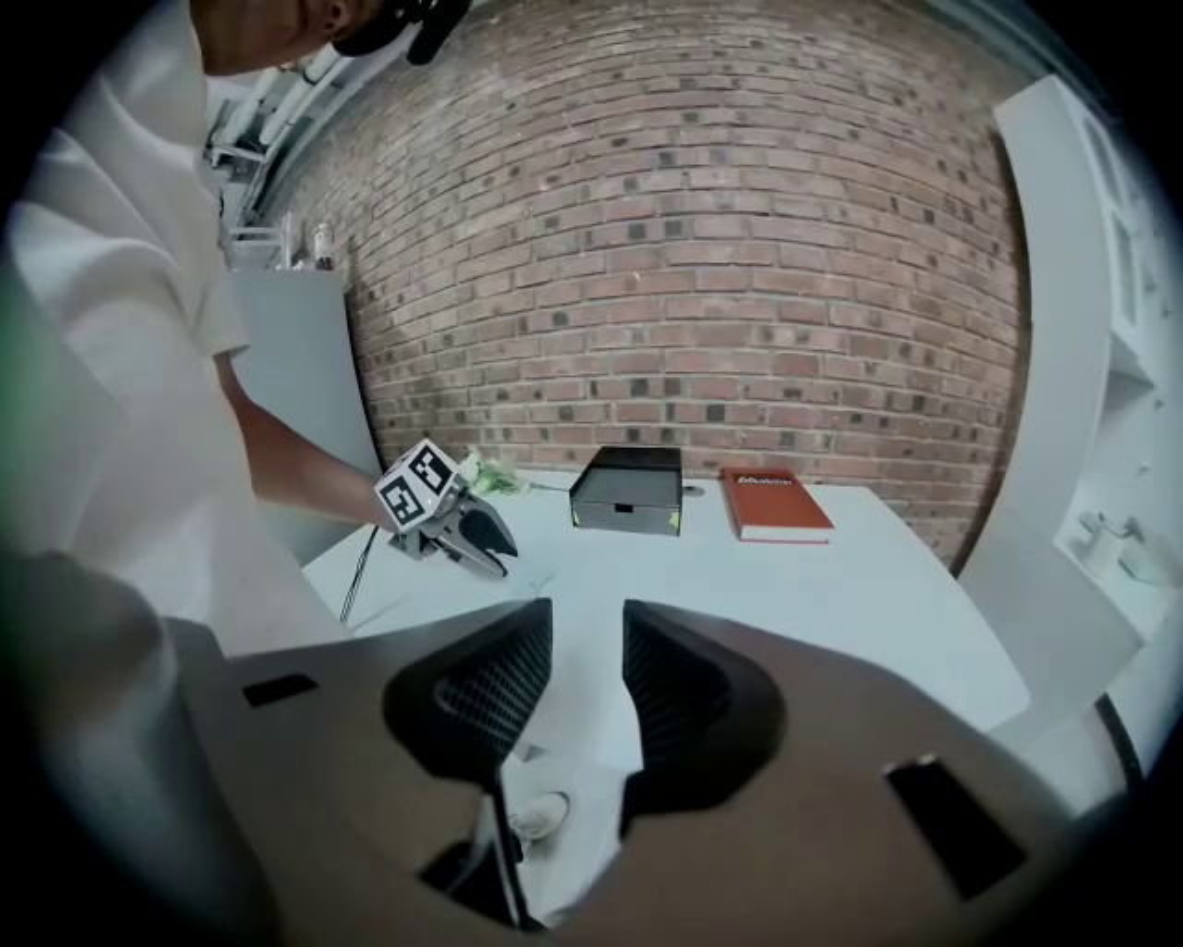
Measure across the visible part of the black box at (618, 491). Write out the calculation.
Actual size ≈ 21.0 cm
Edges: (570, 491), (681, 491)
Size in the image = 681 - 570 = 111 px
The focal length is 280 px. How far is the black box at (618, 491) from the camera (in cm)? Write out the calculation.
Distance from the camera = focal length × actual size / size in the image = 280 × 21.0 / 111 = 53.0 cm
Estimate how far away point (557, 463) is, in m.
0.792
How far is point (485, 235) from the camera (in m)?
0.581
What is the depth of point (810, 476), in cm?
59.8
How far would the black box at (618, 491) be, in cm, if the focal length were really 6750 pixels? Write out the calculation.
Distance from the camera = focal length × actual size / size in the image = 6750 × 21.0 / 111 = 1277.0 cm
